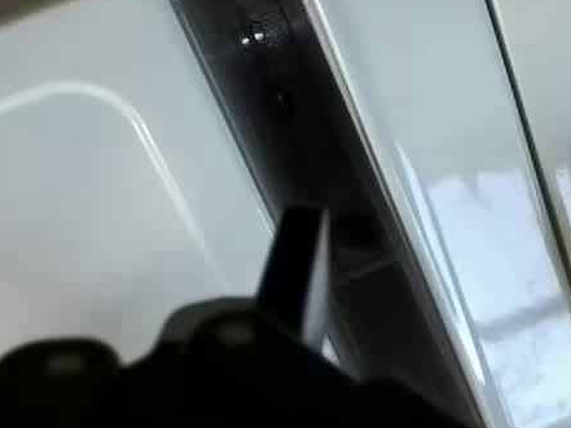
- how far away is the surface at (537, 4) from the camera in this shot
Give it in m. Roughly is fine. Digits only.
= 0.48
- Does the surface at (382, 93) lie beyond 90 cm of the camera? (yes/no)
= no
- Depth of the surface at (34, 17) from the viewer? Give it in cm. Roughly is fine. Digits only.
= 44
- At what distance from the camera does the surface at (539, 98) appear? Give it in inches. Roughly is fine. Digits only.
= 20
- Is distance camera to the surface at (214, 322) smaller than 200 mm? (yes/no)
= yes
